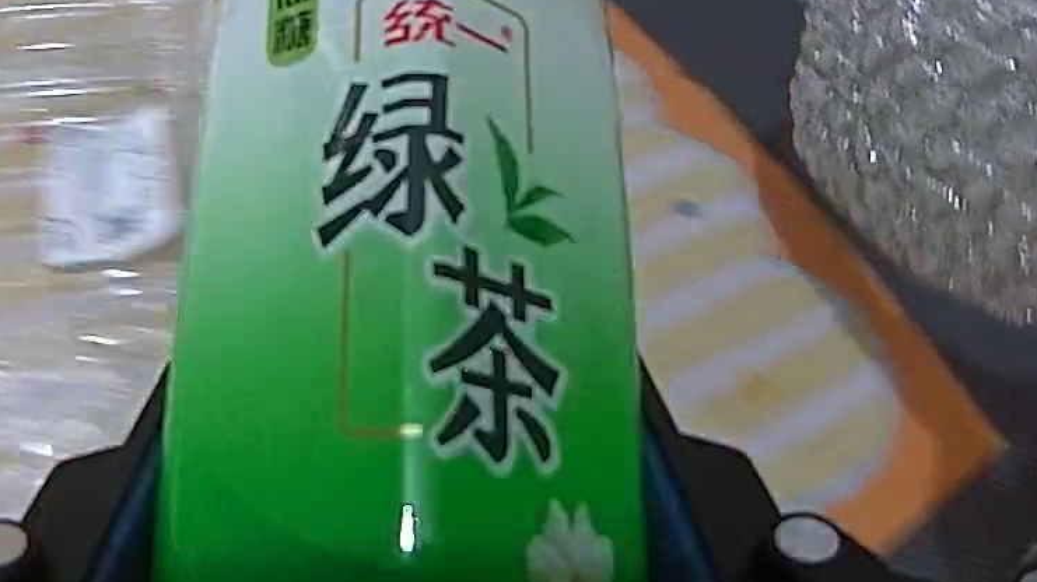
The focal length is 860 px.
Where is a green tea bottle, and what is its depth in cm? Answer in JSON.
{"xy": [400, 344], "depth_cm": 8.5}
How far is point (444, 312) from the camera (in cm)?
8.6
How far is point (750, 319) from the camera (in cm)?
25.8
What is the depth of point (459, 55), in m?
0.102
